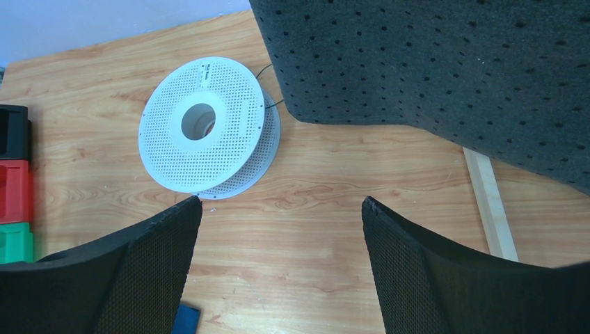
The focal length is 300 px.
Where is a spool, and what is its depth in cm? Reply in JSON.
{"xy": [213, 87], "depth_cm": 42.0}
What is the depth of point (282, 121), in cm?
45.0
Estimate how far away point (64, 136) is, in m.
0.580
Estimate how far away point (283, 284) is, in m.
0.390
